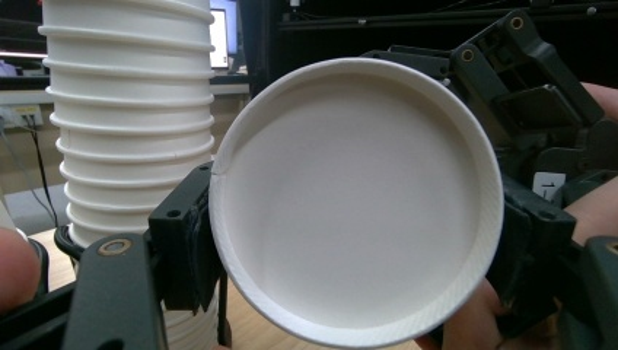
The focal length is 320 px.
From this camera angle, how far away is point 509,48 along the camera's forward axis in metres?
0.118

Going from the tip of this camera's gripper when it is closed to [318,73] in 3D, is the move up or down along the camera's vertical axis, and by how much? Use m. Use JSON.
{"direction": "up", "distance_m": 0.027}

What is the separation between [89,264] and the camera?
0.210 ft

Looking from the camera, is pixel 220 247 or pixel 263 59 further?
pixel 263 59

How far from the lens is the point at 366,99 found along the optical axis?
0.269ft

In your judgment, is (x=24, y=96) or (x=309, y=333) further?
(x=24, y=96)

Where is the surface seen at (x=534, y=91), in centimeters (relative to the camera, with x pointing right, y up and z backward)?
(8.3, 3.1, -11.6)

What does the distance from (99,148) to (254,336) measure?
20.8 centimetres

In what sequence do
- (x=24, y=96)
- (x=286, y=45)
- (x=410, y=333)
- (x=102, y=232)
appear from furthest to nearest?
(x=286, y=45), (x=24, y=96), (x=102, y=232), (x=410, y=333)

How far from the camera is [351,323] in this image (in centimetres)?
7.8

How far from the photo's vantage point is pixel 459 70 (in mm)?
124

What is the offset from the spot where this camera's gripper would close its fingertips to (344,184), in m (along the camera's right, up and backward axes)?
(0.000, -0.001, 0.028)

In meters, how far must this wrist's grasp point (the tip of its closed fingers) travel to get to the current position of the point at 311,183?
0.029

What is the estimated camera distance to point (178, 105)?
0.169 meters

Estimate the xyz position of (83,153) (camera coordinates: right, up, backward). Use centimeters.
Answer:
(-11.5, 1.1, -16.1)

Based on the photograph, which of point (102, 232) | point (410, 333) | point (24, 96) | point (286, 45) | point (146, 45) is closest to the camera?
point (410, 333)

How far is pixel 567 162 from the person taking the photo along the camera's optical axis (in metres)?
0.119

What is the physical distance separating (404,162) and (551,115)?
78mm

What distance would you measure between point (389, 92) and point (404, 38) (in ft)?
3.818

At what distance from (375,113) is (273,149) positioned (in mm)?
28

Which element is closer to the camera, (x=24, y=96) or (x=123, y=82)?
(x=123, y=82)

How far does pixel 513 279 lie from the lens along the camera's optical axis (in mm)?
72

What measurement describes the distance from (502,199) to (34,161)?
5.439ft

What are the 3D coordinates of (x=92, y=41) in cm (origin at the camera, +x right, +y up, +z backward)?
(-10.0, 6.2, -14.5)

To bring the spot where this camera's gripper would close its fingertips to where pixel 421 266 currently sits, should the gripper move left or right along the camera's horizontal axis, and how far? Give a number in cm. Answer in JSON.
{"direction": "right", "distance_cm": 1.9}

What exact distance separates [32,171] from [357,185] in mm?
1641

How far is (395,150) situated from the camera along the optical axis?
0.083 meters
